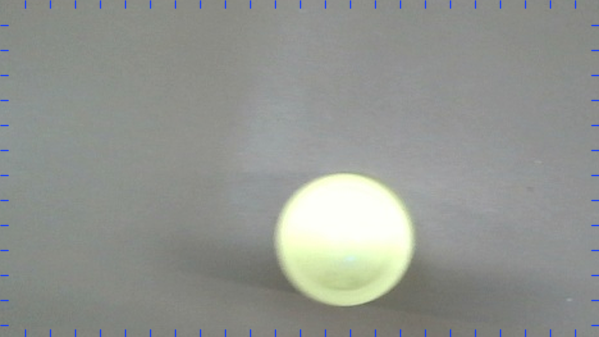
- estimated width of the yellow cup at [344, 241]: 6.0cm.
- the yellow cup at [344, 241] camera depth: 20.6cm.
